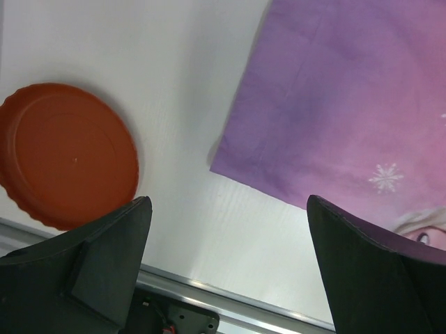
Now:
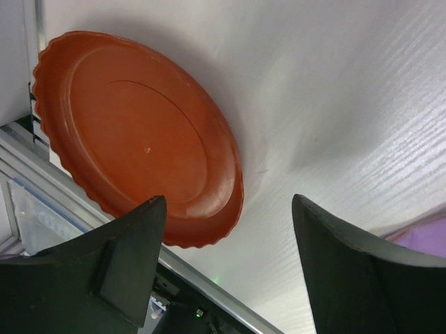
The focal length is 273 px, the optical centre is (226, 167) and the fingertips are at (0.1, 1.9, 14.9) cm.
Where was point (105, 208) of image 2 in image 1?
[46, 223]
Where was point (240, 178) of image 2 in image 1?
[136, 154]
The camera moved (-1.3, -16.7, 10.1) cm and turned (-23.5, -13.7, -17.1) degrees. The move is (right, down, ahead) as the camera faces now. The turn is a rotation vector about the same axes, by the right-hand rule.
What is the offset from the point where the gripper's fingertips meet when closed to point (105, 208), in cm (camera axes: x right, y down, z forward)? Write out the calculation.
Match in image 1: (46, 223)
Lens distortion: small
Corrected for the turn = (46, 223) rotated by (23.5, 13.7, 17.1) degrees = (132, 68)
Shift in y = 68 − 208 = -140 px
Pixels from centre = 68 − 167 = -99 px
Depth = (focal length × move down − pixels from centre × move ahead) ÷ shift = (273 × (-16.7) − (-99) × 10.1) ÷ (-140) = (-4559.1 − (-999.9)) ÷ (-140) = -3559.2 ÷ (-140) = 25.4 cm
Right of the camera = (x − centre x) × depth ÷ focal length = (105 − 226) × 25.4 ÷ 273 = -11.3 cm
Down from the camera = (y − centre y) × depth ÷ focal length = (208 − 167) × 25.4 ÷ 273 = 3.8 cm
Offset = (right, down, depth) − fingertips = (-11.3, 3.8, 25.4) − (0.1, 1.9, 14.9) = (-11.4, 1.9, 10.5) cm
Would closing now pinch that exact spot? no
